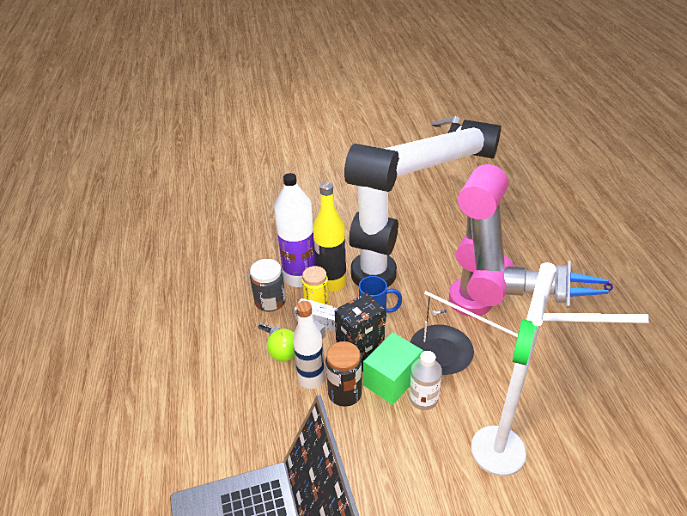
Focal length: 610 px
what is distance between the box located at <391, 367> and the bottle located at <294, 230>
0.40 m

Report the depth value at the spot at pixel <485, 279>.
1.29 m

Could you estimate how far the spot at pixel <459, 345> is from the camera?
1.39 m

